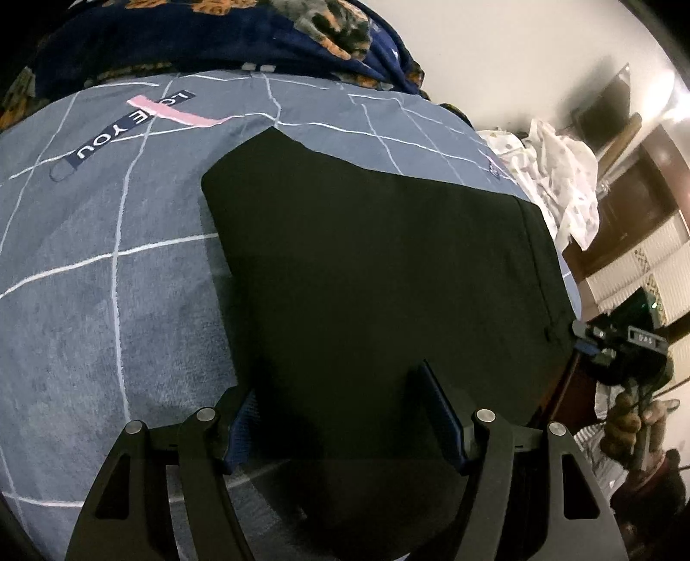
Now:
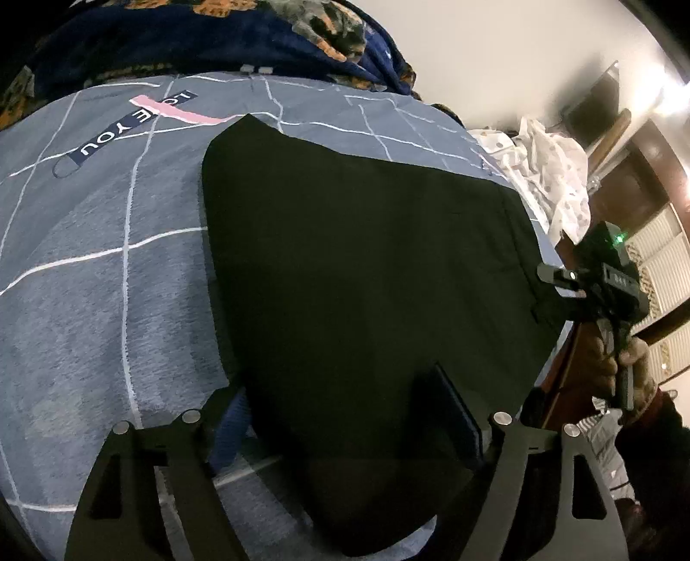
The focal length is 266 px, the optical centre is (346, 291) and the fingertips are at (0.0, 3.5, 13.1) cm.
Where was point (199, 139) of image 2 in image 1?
[194, 141]
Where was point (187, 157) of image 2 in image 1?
[181, 161]
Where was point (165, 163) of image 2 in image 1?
[159, 167]
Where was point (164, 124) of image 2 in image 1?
[159, 126]
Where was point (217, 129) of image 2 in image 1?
[213, 132]
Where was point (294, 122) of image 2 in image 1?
[292, 123]
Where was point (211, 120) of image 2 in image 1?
[207, 121]
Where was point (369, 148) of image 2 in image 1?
[372, 151]
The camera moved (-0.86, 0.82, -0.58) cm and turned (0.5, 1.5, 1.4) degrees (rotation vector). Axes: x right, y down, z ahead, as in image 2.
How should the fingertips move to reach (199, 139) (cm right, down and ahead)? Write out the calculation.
Same point in image 1: (194, 141)
Lens distortion: too large to triangulate
Depth by eye ≈ 15.8 cm
Right of the camera ≈ -11.4 cm
Down from the camera ≈ -11.9 cm
From the fingertips = (right, down, depth) - fingertips = (-11.4, -11.9, 15.8) - (0.0, 3.5, 13.1) = (-11.4, -15.4, 2.7) cm
Would the fingertips close on that exact spot? no
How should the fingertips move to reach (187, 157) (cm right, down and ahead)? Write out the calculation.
Same point in image 1: (181, 161)
Lens distortion: too large to triangulate
Depth by eye ≈ 14.6 cm
Right of the camera ≈ -11.2 cm
Down from the camera ≈ -9.5 cm
From the fingertips = (right, down, depth) - fingertips = (-11.2, -9.5, 14.6) - (0.0, 3.5, 13.1) = (-11.2, -13.0, 1.5) cm
Would the fingertips close on that exact spot? no
